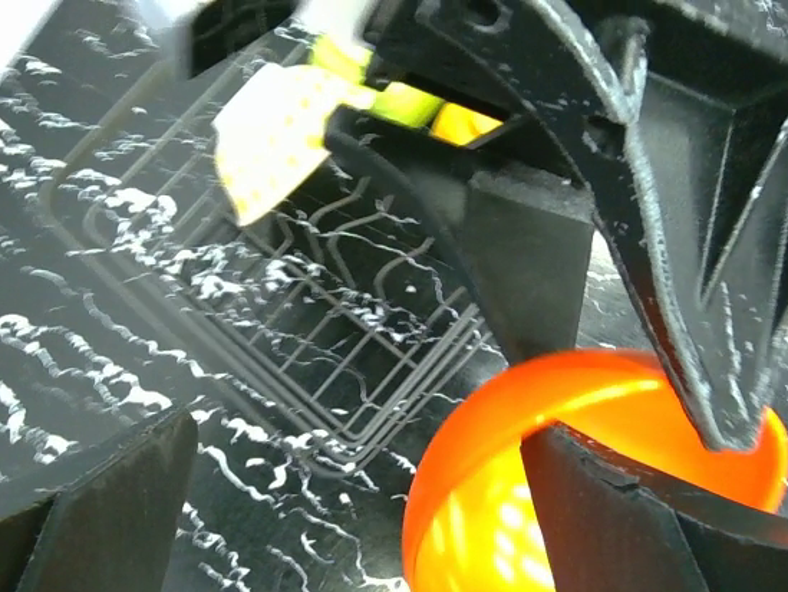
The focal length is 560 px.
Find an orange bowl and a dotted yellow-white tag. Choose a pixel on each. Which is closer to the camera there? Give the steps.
Orange bowl: at (474, 553), depth ≈ 17.1 cm
Dotted yellow-white tag: at (270, 128), depth ≈ 31.5 cm
Compare the depths: 17.1 < 31.5
Closer to the camera: orange bowl
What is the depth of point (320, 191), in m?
0.432
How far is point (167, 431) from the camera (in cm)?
11.8
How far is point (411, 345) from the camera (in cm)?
40.0
